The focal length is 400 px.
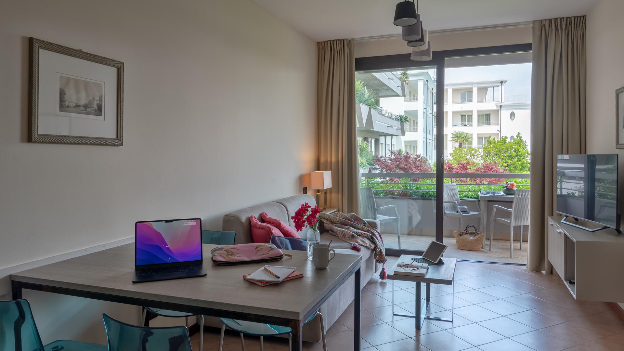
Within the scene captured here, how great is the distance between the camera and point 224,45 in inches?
133

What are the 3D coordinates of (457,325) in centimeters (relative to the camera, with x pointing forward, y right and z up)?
(307, 110, -114)

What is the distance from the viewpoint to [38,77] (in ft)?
6.33

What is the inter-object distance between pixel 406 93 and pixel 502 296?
276 cm

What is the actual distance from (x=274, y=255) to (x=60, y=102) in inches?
52.1

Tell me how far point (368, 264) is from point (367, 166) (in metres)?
1.90

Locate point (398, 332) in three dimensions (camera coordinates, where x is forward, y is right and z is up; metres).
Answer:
(2.97, 0.64, -1.15)

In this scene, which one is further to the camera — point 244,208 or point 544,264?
point 544,264

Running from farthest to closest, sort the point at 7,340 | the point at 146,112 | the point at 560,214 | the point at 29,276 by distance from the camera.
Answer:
the point at 560,214 → the point at 146,112 → the point at 29,276 → the point at 7,340

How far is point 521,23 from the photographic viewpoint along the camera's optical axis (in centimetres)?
461

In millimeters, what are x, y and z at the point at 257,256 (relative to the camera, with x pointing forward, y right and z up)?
(2010, -272, -402)

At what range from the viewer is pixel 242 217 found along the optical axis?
3125mm

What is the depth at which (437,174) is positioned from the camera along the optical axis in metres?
5.16

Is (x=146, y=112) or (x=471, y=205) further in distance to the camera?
(x=471, y=205)

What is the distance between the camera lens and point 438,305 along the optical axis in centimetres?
348

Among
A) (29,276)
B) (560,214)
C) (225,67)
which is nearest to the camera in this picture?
(29,276)

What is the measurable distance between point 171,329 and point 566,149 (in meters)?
4.59

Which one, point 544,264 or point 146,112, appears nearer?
point 146,112

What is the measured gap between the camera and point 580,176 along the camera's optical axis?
12.1 feet

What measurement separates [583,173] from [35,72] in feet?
13.6

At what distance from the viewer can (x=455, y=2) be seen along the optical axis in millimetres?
3984

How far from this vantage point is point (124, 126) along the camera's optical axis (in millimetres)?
2402

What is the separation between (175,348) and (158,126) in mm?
1757
